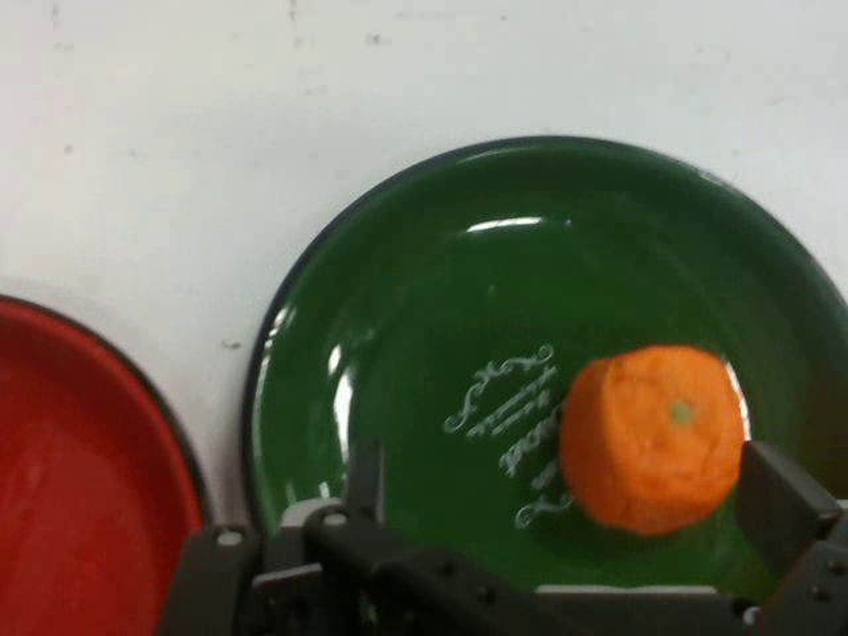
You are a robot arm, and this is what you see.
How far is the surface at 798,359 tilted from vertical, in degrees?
52°
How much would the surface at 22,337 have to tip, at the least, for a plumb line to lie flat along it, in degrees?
34°
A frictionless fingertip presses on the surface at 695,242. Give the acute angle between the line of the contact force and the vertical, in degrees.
36°
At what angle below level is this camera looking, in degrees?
68°
